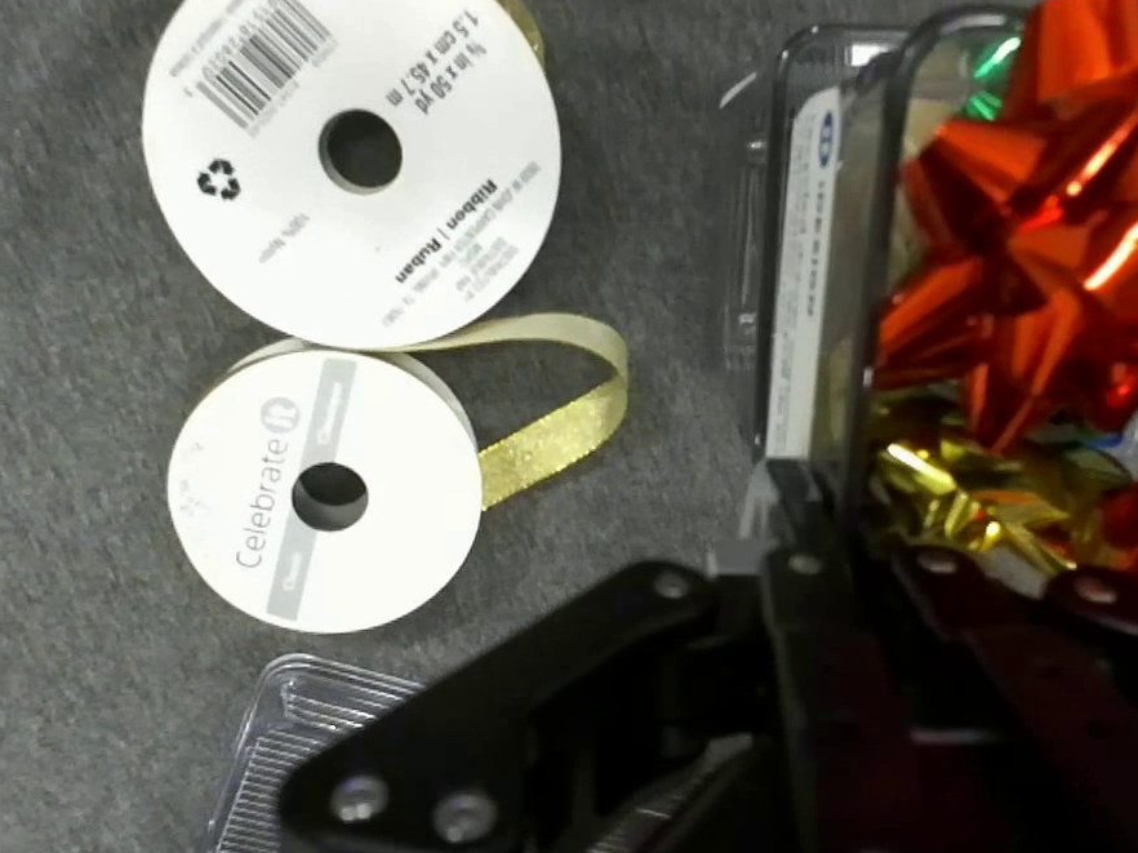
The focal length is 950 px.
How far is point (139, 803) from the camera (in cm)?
29.5
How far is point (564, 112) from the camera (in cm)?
26.0
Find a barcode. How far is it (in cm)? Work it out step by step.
Position in the image: (259, 61)
Opposite edges: (218, 107), (308, 10)
Apparent span = √((308 − 218)² + (107 − 10)²) = 132 px
True span ≈ 3.1 cm
Distance from the camera = focal length × true span / apparent span = 950 × 3.1 / 132 = 22.3 cm
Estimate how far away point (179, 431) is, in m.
0.27
